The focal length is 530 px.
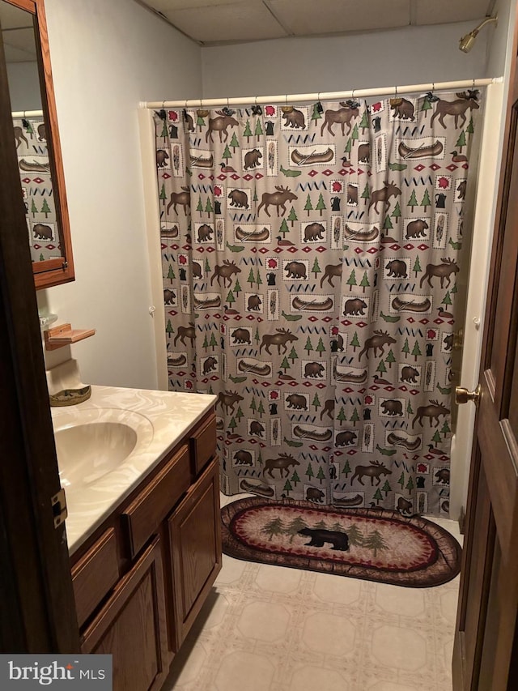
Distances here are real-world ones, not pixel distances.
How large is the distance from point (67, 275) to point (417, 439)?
5.50 ft

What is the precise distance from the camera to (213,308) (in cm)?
252

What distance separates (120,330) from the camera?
2.25 m

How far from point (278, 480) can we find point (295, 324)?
0.81 meters

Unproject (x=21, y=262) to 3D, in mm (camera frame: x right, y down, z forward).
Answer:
(-328, -114, 737)

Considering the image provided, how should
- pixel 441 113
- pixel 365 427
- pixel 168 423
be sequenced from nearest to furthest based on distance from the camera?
pixel 168 423
pixel 441 113
pixel 365 427

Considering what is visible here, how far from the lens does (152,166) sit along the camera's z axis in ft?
7.70

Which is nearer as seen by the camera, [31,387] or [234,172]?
[31,387]

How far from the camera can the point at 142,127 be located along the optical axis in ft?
7.52

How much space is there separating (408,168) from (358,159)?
20cm

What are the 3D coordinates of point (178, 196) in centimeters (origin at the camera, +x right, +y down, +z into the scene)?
(-36, -67, 240)

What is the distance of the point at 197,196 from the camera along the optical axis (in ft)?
7.82

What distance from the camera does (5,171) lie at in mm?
696

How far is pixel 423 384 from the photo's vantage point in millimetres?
2393

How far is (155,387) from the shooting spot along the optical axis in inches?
103

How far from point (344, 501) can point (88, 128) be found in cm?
198

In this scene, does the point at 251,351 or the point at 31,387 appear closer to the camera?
the point at 31,387

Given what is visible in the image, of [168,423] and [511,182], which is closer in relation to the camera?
[511,182]

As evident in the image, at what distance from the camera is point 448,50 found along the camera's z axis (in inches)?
101

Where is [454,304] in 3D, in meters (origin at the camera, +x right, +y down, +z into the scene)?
(0.83, -0.18, 2.28)

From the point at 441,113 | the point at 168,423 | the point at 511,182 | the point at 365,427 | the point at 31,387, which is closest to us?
the point at 31,387

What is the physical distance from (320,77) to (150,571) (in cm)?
248

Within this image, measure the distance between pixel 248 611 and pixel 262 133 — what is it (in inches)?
75.4
